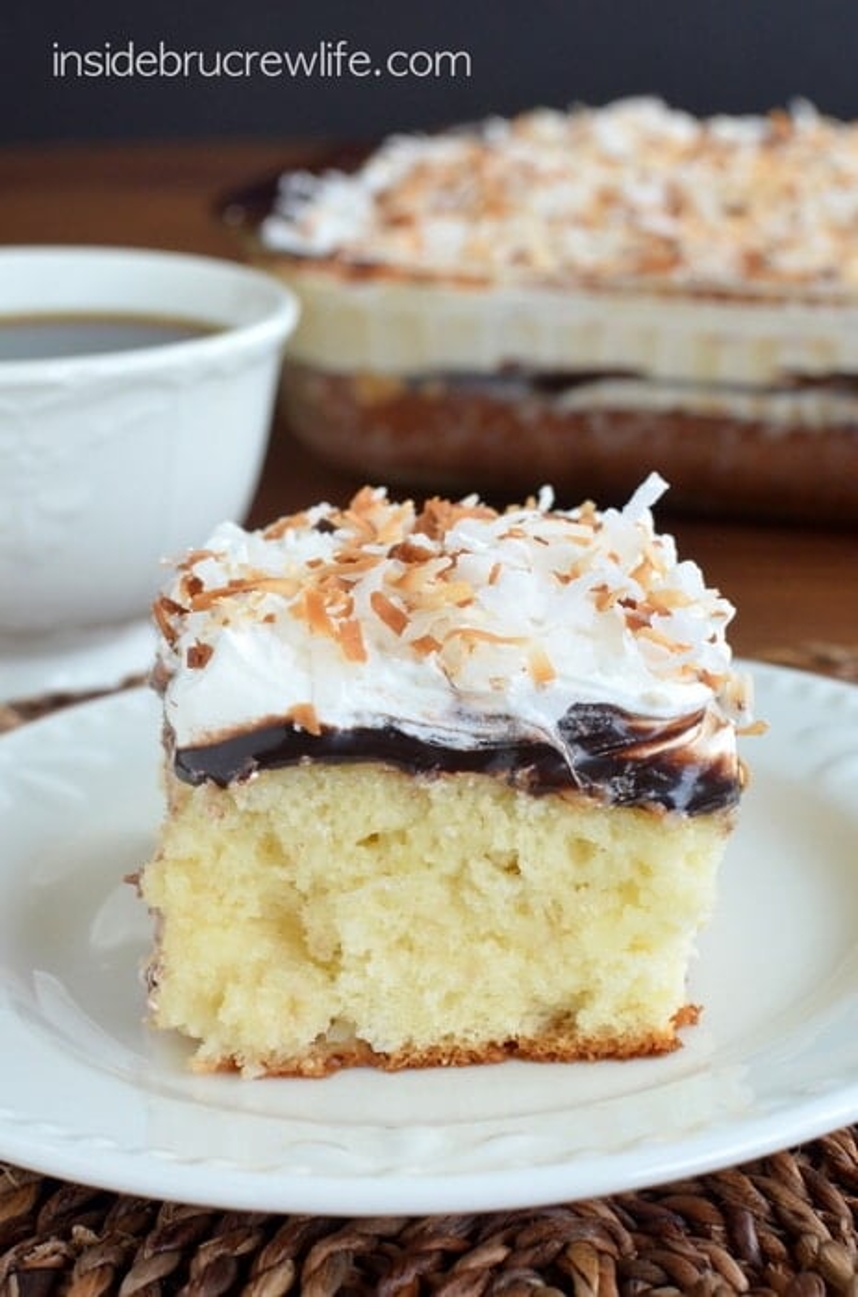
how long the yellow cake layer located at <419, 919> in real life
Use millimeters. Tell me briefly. Maybe 72 millimetres.
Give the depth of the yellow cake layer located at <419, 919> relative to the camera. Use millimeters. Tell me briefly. 393 millimetres from the camera.
